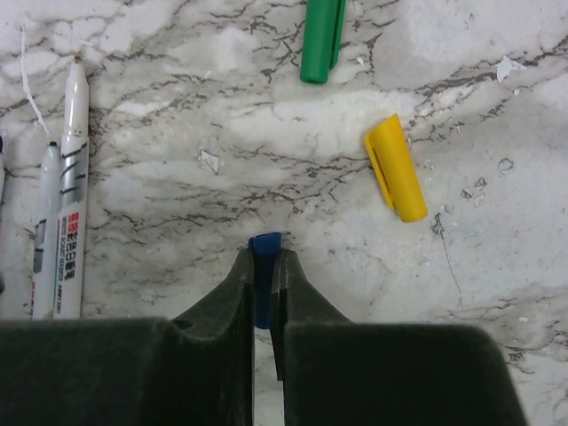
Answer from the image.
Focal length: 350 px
> What's your best estimate of how long the yellow cap seen at (385, 144) is (centimeters)? Use a full sentence.
The true length of the yellow cap seen at (385, 144), not its pixel size, is 3.9 cm.
> Which one is closer up, the white pen seen at (72, 222) or the green cap seen at (324, 13)? Use a full sentence.
Comparing how far the white pen seen at (72, 222) and the green cap seen at (324, 13) are from the camera, the nearer is the green cap.
> Looking at this photo, what's the depth of the yellow cap seen at (385, 144) (centimeters)? Use a full sentence.
In this image, the depth of the yellow cap seen at (385, 144) is roughly 13.2 cm.
> Find the true width of the yellow cap seen at (385, 144). Answer in centimeters. Use a full sentence.
The yellow cap seen at (385, 144) is approximately 1.4 cm in width.
